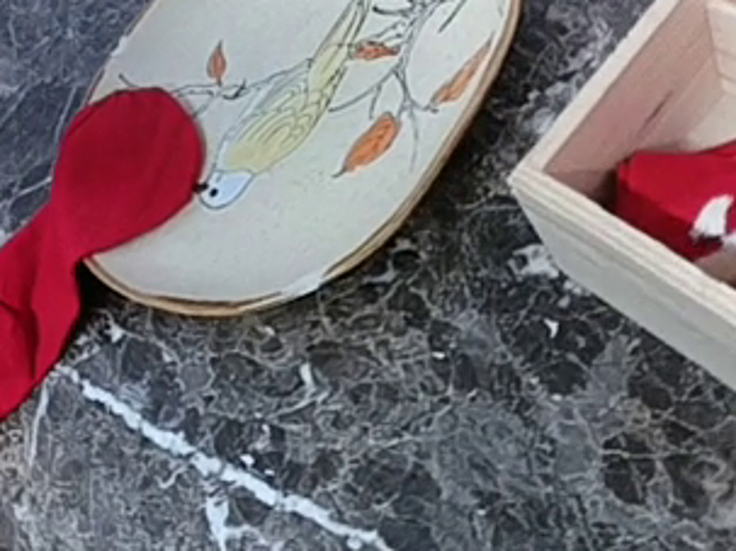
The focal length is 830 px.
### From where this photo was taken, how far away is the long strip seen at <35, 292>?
About 34.4 centimetres from the camera.

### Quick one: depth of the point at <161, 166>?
I'd estimate 32.2 centimetres.

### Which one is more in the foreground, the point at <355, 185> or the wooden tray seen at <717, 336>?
Looks like the wooden tray seen at <717, 336>.

